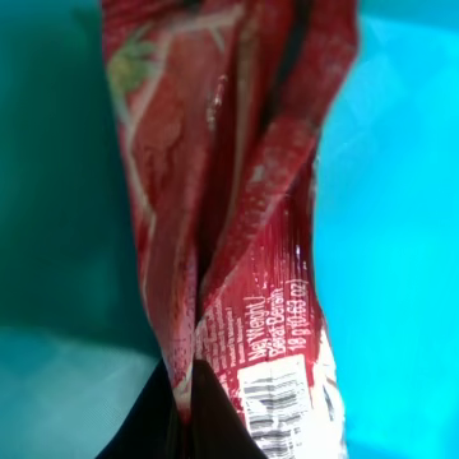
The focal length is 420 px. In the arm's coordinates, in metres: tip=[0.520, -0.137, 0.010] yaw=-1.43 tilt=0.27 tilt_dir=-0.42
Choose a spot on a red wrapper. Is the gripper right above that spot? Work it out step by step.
Red wrapper: at (222, 101)
Going straight down, the gripper lands at: (174, 353)
Error right in the image ≈ 0.010 m
Error up in the image ≈ 0.061 m
Image right, in the arm's axes = (cos(yaw), sin(yaw)) = (cos(-1.43), sin(-1.43)) = (0.140, -0.990)
Image up, in the arm's axes = (-sin(yaw), cos(yaw)) = (0.990, 0.140)
Move = error right · image right + error up · image up = 0.010 · (0.140, -0.990) + 0.061 · (0.990, 0.140) = (0.062, -0.001) m
Target = tip + move = (0.520, -0.137) + (0.062, -0.001) = (0.582, -0.138) m
Length of the move = √(0.062² + (-0.001)²) = 0.062 m
Lined up (within 0.02 m)? 0.062 ≥ 0.02, so no
